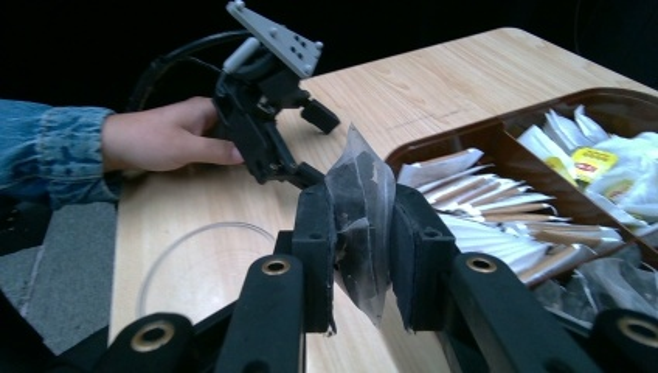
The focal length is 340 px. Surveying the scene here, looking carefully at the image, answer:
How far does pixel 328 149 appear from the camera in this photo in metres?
0.36

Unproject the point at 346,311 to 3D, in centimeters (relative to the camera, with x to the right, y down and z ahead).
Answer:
(1.3, 8.8, 23.7)

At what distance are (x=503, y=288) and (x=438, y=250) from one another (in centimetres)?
1.6

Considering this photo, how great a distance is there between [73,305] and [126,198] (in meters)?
1.06

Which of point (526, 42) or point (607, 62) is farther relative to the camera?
point (607, 62)

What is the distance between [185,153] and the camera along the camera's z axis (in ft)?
0.95

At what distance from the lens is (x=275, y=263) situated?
70 millimetres

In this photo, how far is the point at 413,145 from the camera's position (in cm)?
26.3

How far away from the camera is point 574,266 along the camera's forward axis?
192 mm

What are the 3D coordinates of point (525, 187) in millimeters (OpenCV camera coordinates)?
(152, 1, 259)

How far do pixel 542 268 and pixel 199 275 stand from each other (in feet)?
0.78

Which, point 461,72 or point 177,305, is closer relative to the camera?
point 177,305

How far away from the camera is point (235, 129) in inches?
10.81

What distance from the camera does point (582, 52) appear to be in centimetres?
132.9

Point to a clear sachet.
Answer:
(360, 187)

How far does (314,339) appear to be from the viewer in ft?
0.74

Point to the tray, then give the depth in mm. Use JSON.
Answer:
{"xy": [466, 140], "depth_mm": 275}

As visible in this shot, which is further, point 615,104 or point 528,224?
point 615,104

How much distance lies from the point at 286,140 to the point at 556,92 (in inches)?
12.92
